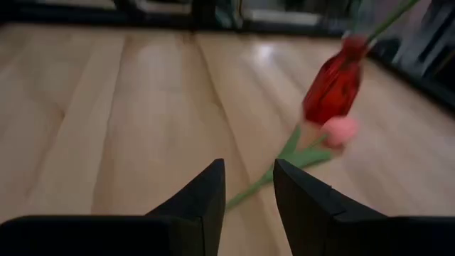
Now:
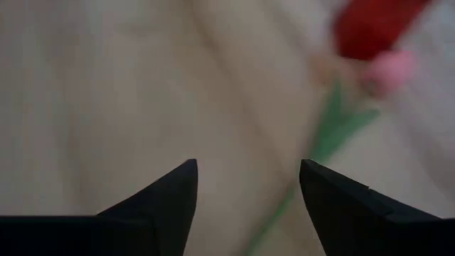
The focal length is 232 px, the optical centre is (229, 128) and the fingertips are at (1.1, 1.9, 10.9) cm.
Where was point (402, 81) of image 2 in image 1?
[345, 135]
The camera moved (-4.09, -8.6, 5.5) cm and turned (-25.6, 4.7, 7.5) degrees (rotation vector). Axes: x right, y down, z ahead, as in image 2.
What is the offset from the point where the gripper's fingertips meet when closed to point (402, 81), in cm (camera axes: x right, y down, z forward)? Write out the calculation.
Same point in image 1: (345, 135)
Lens distortion: small
Corrected for the turn = (345, 135) rotated by (25.6, -4.7, -7.5) degrees = (325, 12)
Disparity in x = 325 - 402 = -77 px
Pixels from centre = 325 - 229 = 96 px
Depth = (focal length * move right - pixels from centre * move ahead) / disparity = (232 * (-4.09) - 96 * 5.5) / (-77) = (-948.88 - 528) / (-77) = -1476.88 / (-77) = 19.2 cm
Right of the camera: about 14.5 cm
Down from the camera: about -4.0 cm
From the fingertips = (right, down, depth) - fingertips = (14.5, -4.0, 19.2) - (1.1, 1.9, 10.9) = (13.4, -5.9, 8.3) cm
Between the fingers? no
